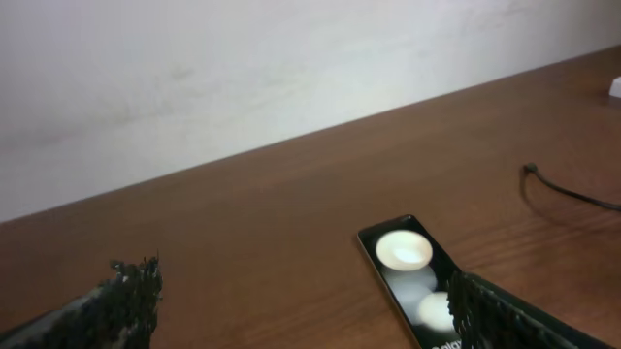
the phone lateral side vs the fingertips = Right.
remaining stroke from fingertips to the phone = 17.0 cm.
